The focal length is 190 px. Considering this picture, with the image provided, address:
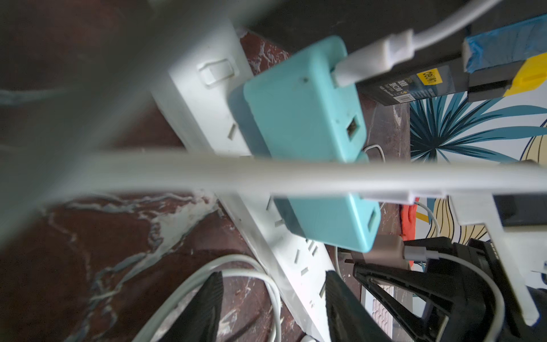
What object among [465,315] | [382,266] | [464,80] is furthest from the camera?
[464,80]

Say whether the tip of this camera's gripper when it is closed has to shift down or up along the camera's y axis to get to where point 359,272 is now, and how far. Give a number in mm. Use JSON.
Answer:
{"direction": "down", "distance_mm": 46}

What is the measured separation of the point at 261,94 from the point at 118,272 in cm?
8.9

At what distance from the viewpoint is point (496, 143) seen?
42.9 cm

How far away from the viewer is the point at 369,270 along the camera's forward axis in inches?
7.24

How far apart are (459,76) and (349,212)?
232mm

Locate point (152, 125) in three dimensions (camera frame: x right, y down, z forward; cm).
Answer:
(-5.5, -1.9, 8.8)

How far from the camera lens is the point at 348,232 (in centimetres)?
8.3

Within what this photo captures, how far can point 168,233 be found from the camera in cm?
9.2

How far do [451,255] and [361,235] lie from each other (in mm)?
152

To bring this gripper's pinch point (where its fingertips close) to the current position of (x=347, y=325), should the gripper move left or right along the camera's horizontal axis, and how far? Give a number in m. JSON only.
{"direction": "right", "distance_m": 0.026}

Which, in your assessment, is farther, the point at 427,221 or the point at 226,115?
the point at 427,221

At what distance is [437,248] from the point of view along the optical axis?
17.8cm

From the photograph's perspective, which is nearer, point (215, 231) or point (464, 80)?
point (215, 231)

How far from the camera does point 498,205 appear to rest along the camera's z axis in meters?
0.118

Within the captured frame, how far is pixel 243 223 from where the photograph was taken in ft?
0.356

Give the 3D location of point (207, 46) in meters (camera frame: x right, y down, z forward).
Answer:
(-0.027, -0.049, 0.081)

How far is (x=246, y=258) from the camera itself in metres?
0.119

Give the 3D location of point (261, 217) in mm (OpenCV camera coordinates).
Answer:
(-6, 23, 101)

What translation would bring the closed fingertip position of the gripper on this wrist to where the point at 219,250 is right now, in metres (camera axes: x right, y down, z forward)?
(-0.031, -0.007, 0.015)

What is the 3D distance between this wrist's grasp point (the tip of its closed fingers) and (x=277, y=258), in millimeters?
14

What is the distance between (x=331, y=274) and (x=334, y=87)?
0.075 metres

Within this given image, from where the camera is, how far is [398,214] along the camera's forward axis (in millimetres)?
399

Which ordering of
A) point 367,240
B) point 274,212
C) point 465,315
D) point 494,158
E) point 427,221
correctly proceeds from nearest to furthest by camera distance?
point 367,240 < point 274,212 < point 465,315 < point 494,158 < point 427,221

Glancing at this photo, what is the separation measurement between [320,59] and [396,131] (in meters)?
0.417

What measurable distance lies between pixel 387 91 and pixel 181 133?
0.810 feet
